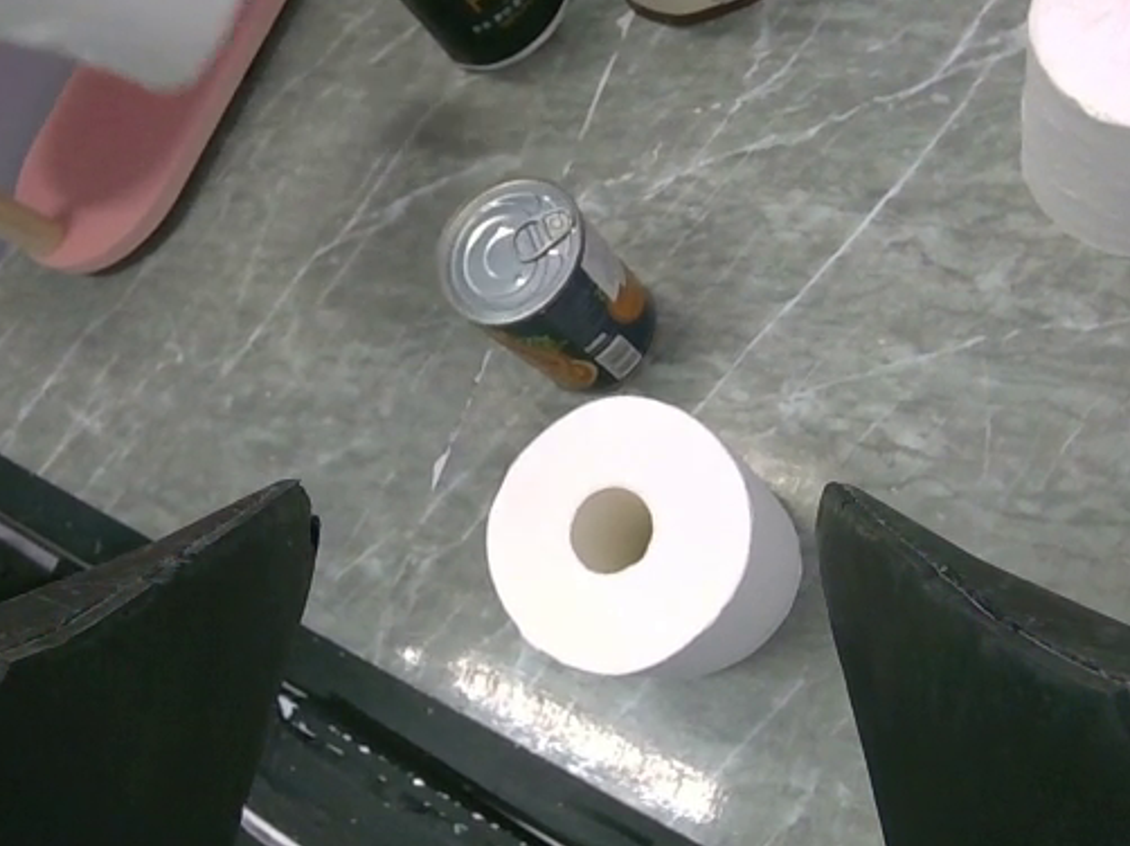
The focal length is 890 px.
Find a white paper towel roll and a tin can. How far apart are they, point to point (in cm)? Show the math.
White paper towel roll: pixel (644, 552), depth ≈ 36.7 cm
Tin can: pixel (534, 275), depth ≈ 39.4 cm
Offset across the image ≈ 12.7 cm
Depth offset = 39.4 − 36.7 = 2.7 cm
Total distance = √(offset across the image² + depth offset²) = √(12.7² + 2.7²) = 13.0 cm
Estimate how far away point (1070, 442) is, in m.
0.388
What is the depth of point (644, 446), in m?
0.354
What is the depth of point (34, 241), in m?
0.659
